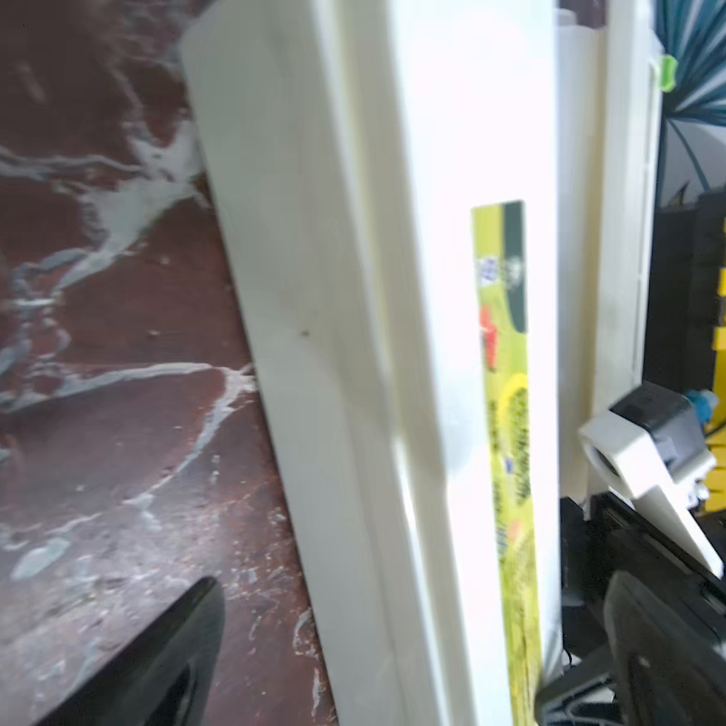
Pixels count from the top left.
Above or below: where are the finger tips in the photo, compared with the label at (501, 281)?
below

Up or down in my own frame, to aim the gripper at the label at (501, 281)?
up

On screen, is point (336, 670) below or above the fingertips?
below

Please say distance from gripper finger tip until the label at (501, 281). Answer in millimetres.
81 mm

